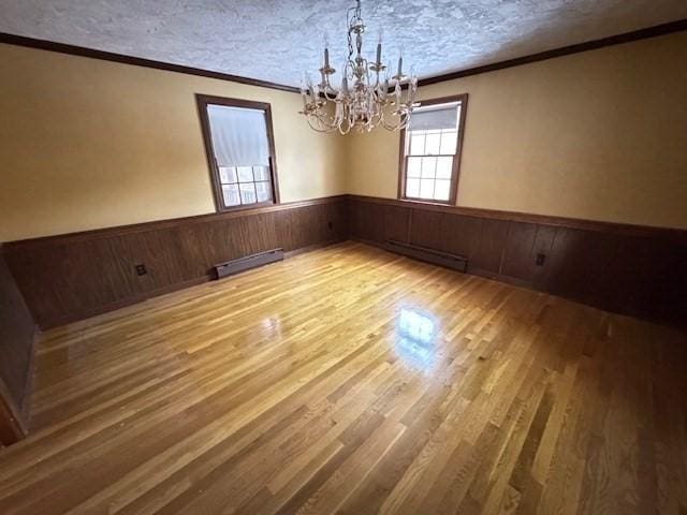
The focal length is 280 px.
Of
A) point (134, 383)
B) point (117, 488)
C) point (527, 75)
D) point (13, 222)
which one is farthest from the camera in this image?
point (527, 75)

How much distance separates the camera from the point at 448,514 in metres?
1.21

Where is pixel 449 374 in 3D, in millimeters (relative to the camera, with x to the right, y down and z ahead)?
(744, 827, 1963)

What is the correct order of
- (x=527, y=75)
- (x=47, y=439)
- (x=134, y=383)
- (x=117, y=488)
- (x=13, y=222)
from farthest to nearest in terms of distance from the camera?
1. (x=527, y=75)
2. (x=13, y=222)
3. (x=134, y=383)
4. (x=47, y=439)
5. (x=117, y=488)

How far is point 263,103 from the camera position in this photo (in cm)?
363

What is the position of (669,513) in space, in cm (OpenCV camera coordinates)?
(139, 109, 119)

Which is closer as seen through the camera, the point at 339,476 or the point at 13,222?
the point at 339,476

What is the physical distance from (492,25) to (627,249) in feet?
7.54

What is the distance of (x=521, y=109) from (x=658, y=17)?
1023mm

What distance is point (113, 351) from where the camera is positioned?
230 cm

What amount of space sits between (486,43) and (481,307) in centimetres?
243

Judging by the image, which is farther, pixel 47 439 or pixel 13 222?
pixel 13 222

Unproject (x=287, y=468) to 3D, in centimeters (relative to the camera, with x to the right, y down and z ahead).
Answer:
(-28, 106, 140)

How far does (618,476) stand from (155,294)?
13.1 ft

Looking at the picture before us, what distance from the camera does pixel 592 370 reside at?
6.48 feet

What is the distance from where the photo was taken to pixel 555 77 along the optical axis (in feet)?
8.77

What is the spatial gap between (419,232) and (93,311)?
157 inches

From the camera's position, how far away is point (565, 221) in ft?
9.34

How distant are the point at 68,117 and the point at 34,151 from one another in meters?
0.40

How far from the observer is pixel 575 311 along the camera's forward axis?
274 centimetres

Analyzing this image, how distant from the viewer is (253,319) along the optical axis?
2.70 meters

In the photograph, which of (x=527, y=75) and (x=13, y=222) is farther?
(x=527, y=75)

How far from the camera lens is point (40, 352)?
230 centimetres
